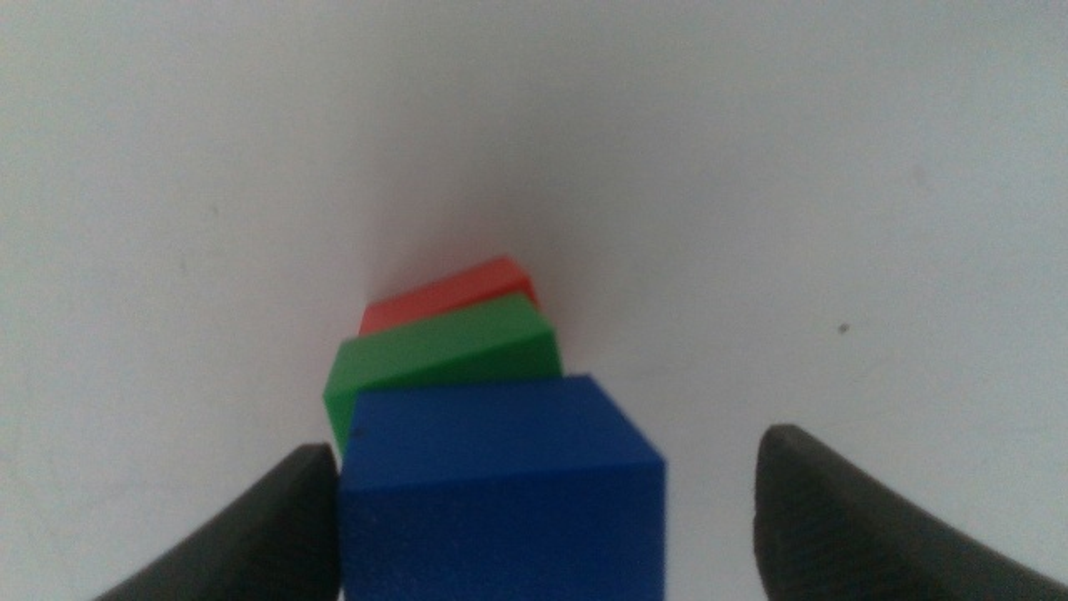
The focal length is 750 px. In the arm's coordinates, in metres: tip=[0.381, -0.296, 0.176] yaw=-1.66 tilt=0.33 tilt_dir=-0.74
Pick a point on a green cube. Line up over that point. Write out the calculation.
Green cube: pixel (488, 343)
Going straight down, the gripper lands at: (561, 479)
Offset right in the image ≈ -0.003 m
Offset up in the image ≈ 0.014 m
Image right, in the arm's axes = (cos(yaw), sin(yaw)) = (cos(-1.66), sin(-1.66)) = (-0.089, -0.996)
Image up, in the arm's axes = (-sin(yaw), cos(yaw)) = (0.996, -0.089)
Move = offset right · image right + offset up · image up = -0.003 · (-0.089, -0.996) + 0.014 · (0.996, -0.089) = (0.014, 0.002) m
New position = tip + move = (0.381, -0.296) + (0.014, 0.002) = (0.395, -0.294) m
Distance to move = √(0.014² + 0.002²) = 0.014 m
Lined up before moving (within 0.02 m)? 0.014 < 0.02, so yes
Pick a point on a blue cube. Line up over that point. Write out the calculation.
Blue cube: pixel (503, 489)
Going straight down, the gripper lands at: (561, 479)
Offset right in the image ≈ -0.010 m
Offset up in the image ≈ 0.000 m
Image right, in the arm's axes = (cos(yaw), sin(yaw)) = (cos(-1.66), sin(-1.66)) = (-0.089, -0.996)
Image up, in the arm's axes = (-sin(yaw), cos(yaw)) = (0.996, -0.089)
Move = offset right · image right + offset up · image up = -0.010 · (-0.089, -0.996) + 0.000 · (0.996, -0.089) = (0.001, 0.010) m
New position = tip + move = (0.381, -0.296) + (0.001, 0.010) = (0.382, -0.286) m
Distance to move = √(0.001² + 0.010²) = 0.010 m
Lined up before moving (within 0.02 m)? 0.010 < 0.02, so yes
